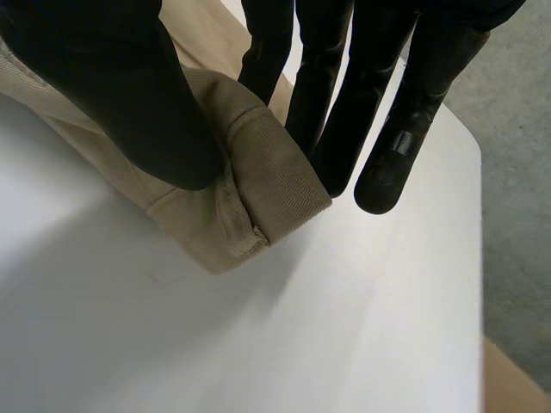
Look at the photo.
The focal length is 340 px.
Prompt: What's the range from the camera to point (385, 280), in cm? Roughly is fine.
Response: 28 centimetres

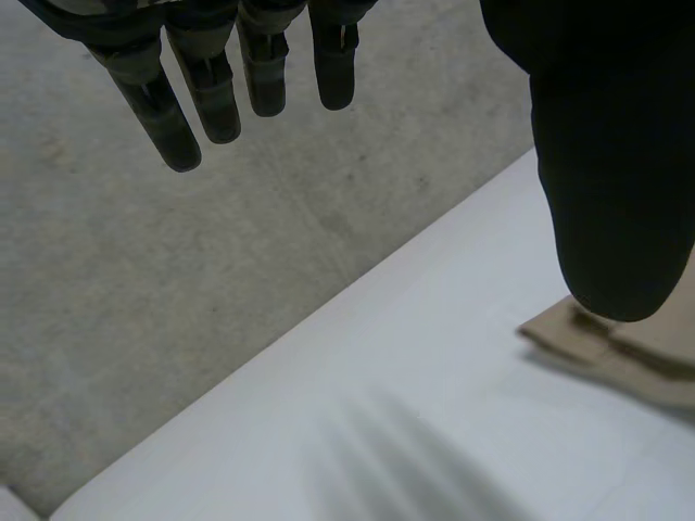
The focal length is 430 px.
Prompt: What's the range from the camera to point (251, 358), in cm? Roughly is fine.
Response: 69 centimetres

